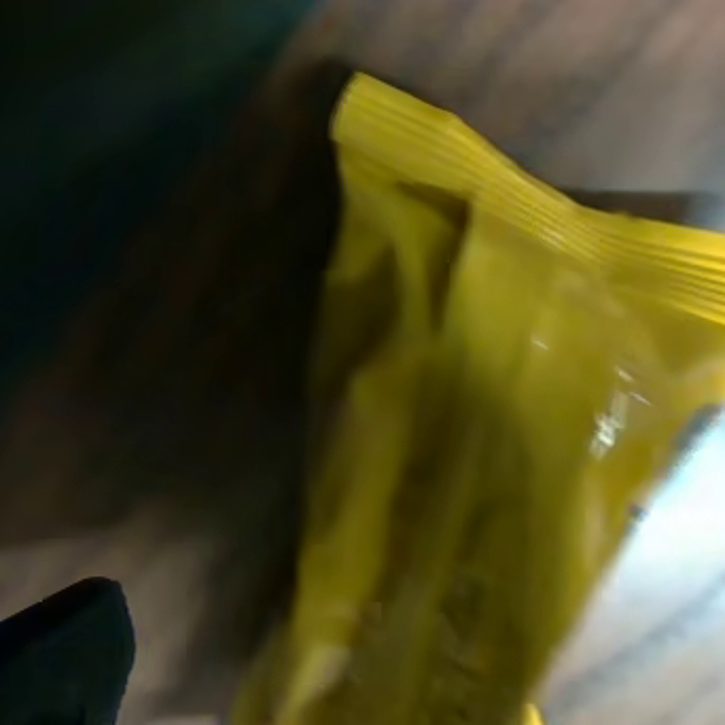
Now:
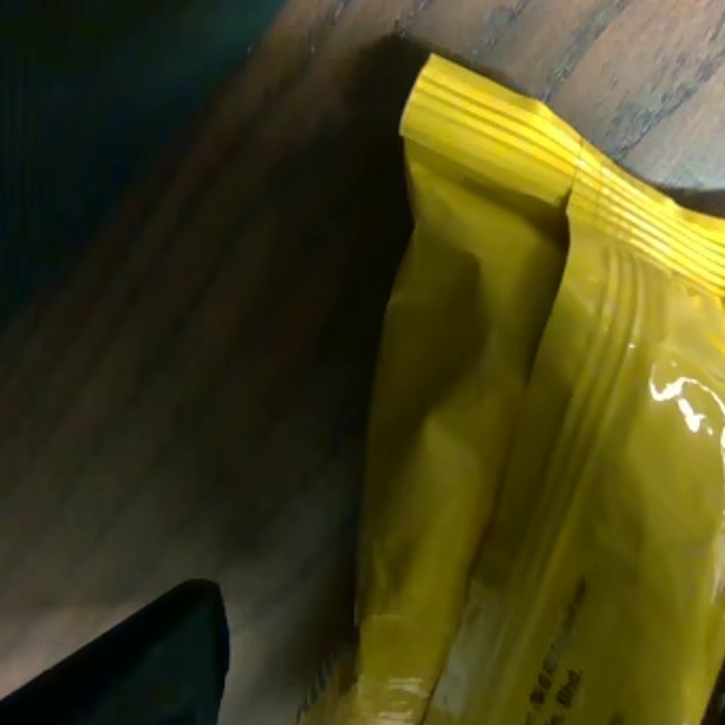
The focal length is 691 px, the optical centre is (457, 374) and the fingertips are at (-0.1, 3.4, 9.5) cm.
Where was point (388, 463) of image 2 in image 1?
[324, 415]
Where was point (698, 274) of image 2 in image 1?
[589, 259]
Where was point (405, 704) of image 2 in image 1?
[341, 629]
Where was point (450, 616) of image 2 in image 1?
[378, 549]
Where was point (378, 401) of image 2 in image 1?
[314, 367]
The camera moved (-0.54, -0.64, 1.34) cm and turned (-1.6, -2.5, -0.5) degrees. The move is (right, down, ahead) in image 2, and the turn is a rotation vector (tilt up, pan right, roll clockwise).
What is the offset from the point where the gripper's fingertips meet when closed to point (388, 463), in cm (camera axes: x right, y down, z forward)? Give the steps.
Match in image 1: (324, 415)
Lens distortion: small
Without the rotation = (324, 415) rotated by (1.6, 2.5, 0.5) degrees = (355, 394)
Parallax in y = 394 - 463 = -69 px
Pixels from centre = 394 - 374 = 20 px
Depth = (focal length * move down - pixels from centre * move ahead) / parallax = (691 * (-0.64) - 20 * 1.34) / (-69) = (-442.24 - 26.8) / (-69) = -469.04 / (-69) = 6.8 cm
Right of the camera = (x - centre x) * depth / focal length = (388 - 457) * 6.8 / 691 = -0.7 cm
Down from the camera = (y - centre y) * depth / focal length = (463 - 374) * 6.8 / 691 = 0.9 cm
Offset = (right, down, depth) - fingertips = (-0.7, 0.9, 6.8) - (-0.1, 3.4, 9.5) = (-0.6, -2.5, -2.7) cm
Between the fingers? no
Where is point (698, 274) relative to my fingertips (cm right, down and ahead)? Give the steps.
Match in image 1: (589, 259)
Lens distortion: small
Without the rotation = (589, 259) rotated by (1.6, 2.5, 0.5) degrees = (622, 239)
Parallax in x = 622 - 698 = -76 px
Pixels from centre = 622 - 457 = 165 px
Depth = (focal length * move right - pixels from centre * move ahead) / parallax = (691 * (-0.54) - 165 * 1.34) / (-76) = (-373.14 - 221.1) / (-76) = -594.24 / (-76) = 7.8 cm
Right of the camera = (x - centre x) * depth / focal length = (698 - 457) * 7.8 / 691 = 2.7 cm
Down from the camera = (y - centre y) * depth / focal length = (274 - 374) * 7.8 / 691 = -1.1 cm
Offset = (right, down, depth) - fingertips = (2.7, -1.1, 7.8) - (-0.1, 3.4, 9.5) = (2.8, -4.5, -1.7) cm
Between the fingers? no
